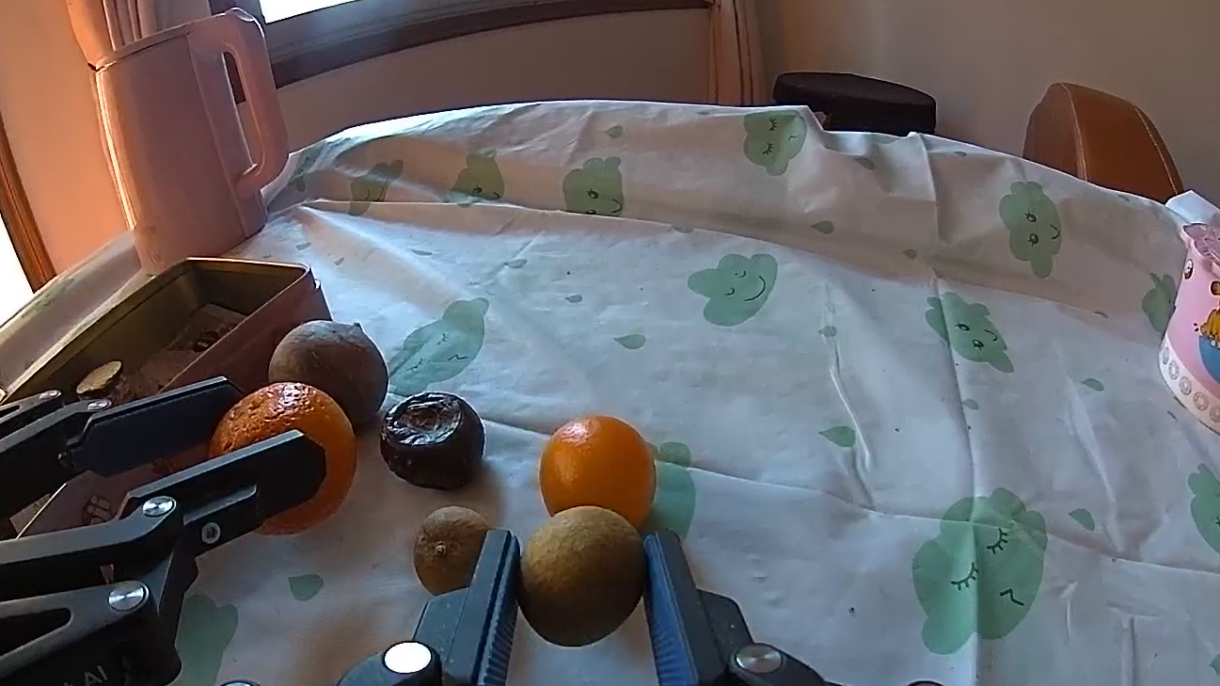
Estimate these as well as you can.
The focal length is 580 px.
Operator: Would the dark wrinkled fruit seen at [430, 434] have a smaller row number than the brown round fruit seen at [581, 562] in an image array where row 0 is the top?
a) no
b) yes
Robot: b
Operator: Suppose a radar at the camera lens pinged once. Would the echo off the brown round fruit seen at [581, 562] arrive after the echo off the brown-green round fruit seen at [451, 536]?
a) no
b) yes
Robot: a
